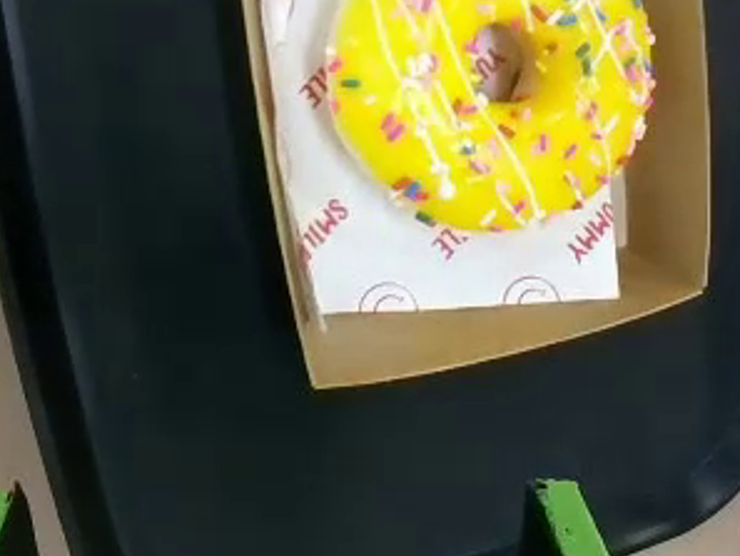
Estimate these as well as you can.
the spot at (21, 554) vs the spot at (220, 208) nearer: spot at (21, 554)
the black tray near (90, 105) z-depth (centimetres): 24.3
the spot at (686, 215) camera distance (centimetres): 25.9
measured distance the spot at (21, 554) to the black tray near (90, 105) (centimetres): 15.4
depth at the spot at (509, 163) (centimetres): 23.9
the spot at (569, 125) depth value (centimetres): 23.9
